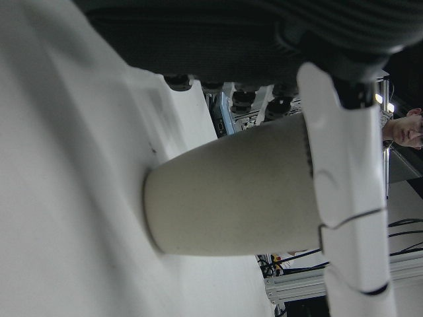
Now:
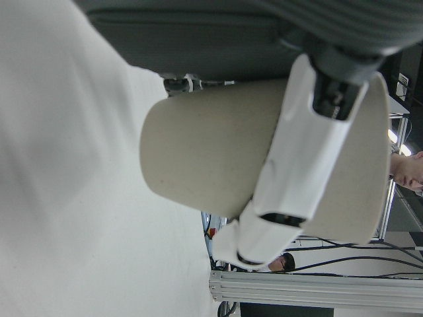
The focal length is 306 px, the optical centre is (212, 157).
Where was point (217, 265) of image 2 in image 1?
[268, 273]
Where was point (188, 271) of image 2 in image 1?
[255, 290]
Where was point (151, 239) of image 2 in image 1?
[238, 281]
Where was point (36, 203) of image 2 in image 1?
[202, 304]
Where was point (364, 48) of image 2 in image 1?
on the gripper
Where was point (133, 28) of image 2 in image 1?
on the gripper
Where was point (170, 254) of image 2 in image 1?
[246, 285]
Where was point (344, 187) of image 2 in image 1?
out of view
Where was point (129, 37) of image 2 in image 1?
on the gripper
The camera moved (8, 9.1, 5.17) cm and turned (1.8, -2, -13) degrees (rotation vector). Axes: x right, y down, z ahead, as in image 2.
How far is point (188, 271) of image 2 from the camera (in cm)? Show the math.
Match in image 1: (255, 290)
Lens distortion: small
With the camera's turn undone = (255, 290) rotated by (-1.8, 2, 13) degrees = (234, 310)
Disparity in x = 234 - 188 = 46 px
Pixels from centre = 234 - 212 = 22 px
Depth = (focal length * move right - pixels from centre * move ahead) / disparity = (306 * 8 - 22 * 5.17) / 46 = (2448 - 113.74) / 46 = 2334.26 / 46 = 50.7 cm
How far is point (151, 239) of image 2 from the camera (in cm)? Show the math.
Match in image 1: (238, 281)
Lens distortion: small
With the camera's turn undone = (238, 281) rotated by (-1.8, 2, 13) degrees = (219, 296)
Disparity in x = 219 - 151 = 68 px
Pixels from centre = 219 - 212 = 7 px
Depth = (focal length * move right - pixels from centre * move ahead) / disparity = (306 * 8 - 7 * 5.17) / 68 = (2448 - 36.19) / 68 = 2411.81 / 68 = 35.5 cm
